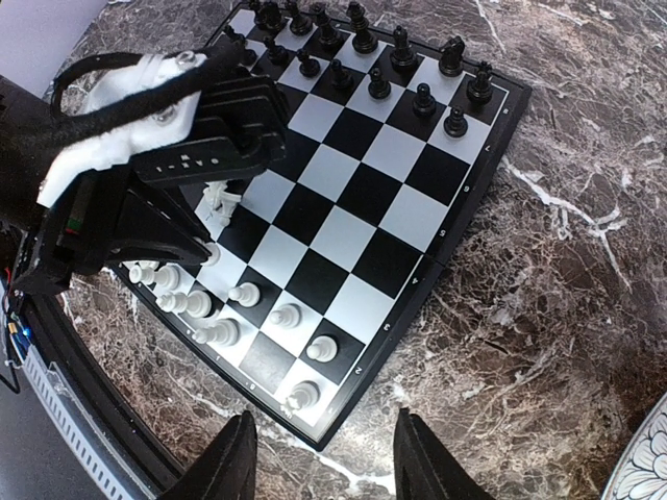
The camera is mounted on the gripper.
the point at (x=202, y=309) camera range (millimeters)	234
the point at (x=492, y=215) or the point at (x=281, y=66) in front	point at (x=492, y=215)
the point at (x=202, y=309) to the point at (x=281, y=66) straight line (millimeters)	195
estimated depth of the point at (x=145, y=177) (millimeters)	110
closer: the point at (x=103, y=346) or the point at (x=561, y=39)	point at (x=561, y=39)
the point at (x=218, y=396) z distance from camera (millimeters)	248
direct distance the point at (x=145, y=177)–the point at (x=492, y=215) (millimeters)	198
